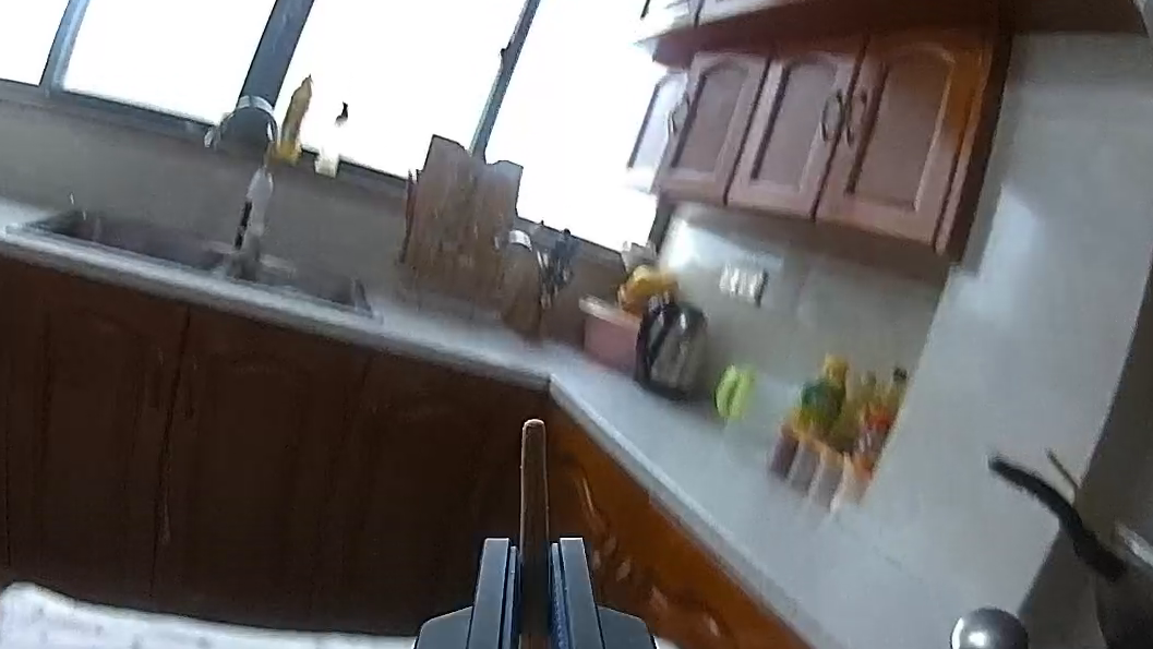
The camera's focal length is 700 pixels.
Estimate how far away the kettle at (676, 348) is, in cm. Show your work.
True span ≈ 15.1 cm
Edge pixels: (637, 341), (703, 353)
Span in pixels = √((703 − 637)² + (353 − 341)²) = 67 px
Depth = focal length × true span / span in pixels = 700 × 15.1 / 67 = 157.8 cm
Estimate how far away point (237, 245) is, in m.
1.484
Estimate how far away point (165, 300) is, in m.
1.030
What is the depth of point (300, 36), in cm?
151.8
